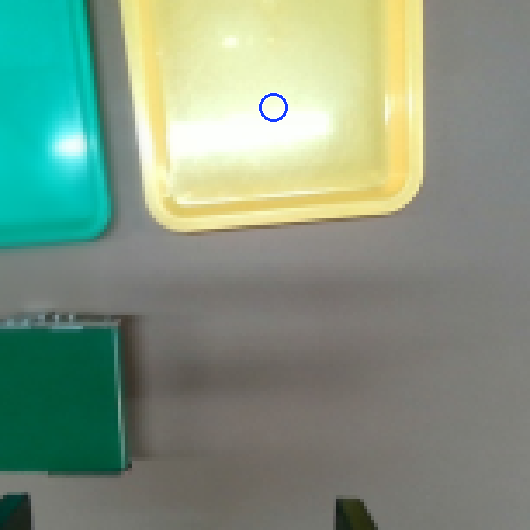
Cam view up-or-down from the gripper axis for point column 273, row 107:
up
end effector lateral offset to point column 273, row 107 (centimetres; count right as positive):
6
